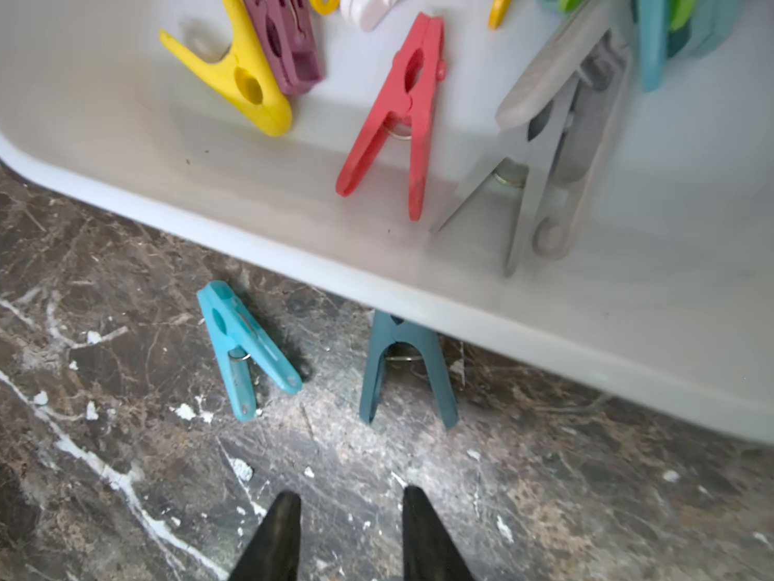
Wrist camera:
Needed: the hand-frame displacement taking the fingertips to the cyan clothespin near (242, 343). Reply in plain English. The move that takes the tool tip to the cyan clothespin near (242, 343), in its own frame, is 4.4 centimeters left, 1.3 centimeters up and 5.8 centimeters forward.
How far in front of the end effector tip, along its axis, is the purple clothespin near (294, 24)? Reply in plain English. To be level with the purple clothespin near (294, 24), the gripper must still advance 8.1 centimeters.
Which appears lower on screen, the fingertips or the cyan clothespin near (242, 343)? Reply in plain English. The fingertips are lower in the picture.
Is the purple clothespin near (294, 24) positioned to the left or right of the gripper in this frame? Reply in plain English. To grasp the purple clothespin near (294, 24), the jaws have to slide left.
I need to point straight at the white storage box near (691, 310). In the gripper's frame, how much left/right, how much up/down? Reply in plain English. In the tool frame, pointing the fingers straight at the white storage box near (691, 310) calls for a shift of 9.2 centimeters right and 4.6 centimeters up.
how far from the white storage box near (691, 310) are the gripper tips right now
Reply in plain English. The gap from the gripper tips to the white storage box is around 10.5 centimeters.
